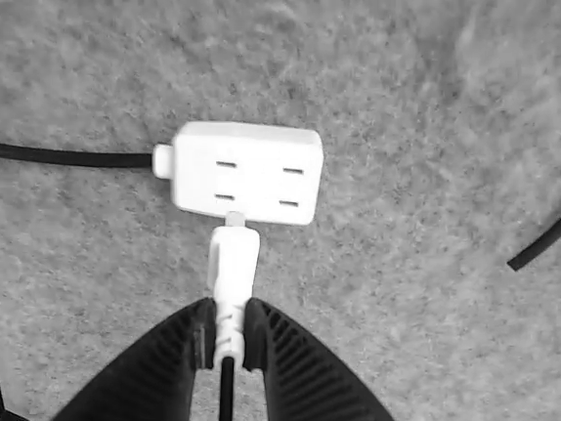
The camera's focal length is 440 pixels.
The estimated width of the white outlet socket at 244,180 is 3.2 cm.
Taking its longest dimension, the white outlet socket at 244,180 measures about 6.2 cm.
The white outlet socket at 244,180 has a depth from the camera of 16.2 cm.
